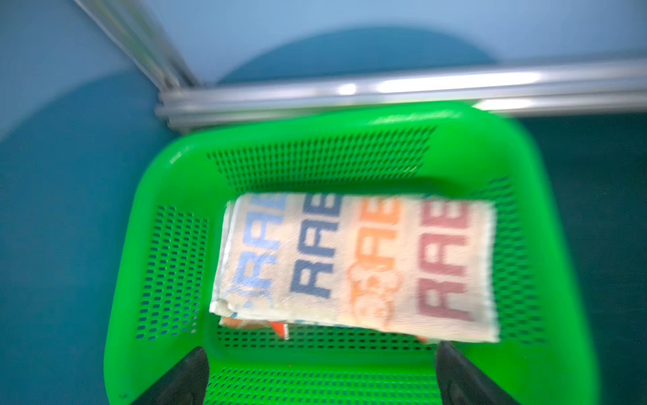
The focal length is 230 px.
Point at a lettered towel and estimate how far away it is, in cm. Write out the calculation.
Location: (382, 263)
Edges: (220, 250), (490, 272)
Size in pixels = √((490 - 220)² + (272 - 250)²) = 271 px
Real size ≈ 27.0 cm
Distance = focal length · real size / size in pixels = 230 · 27.0 / 271 = 22.9 cm
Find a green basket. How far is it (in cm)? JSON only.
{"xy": [443, 148], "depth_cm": 23.2}
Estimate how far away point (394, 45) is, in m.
0.245
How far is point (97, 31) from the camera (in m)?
0.224
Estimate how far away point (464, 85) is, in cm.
25.0
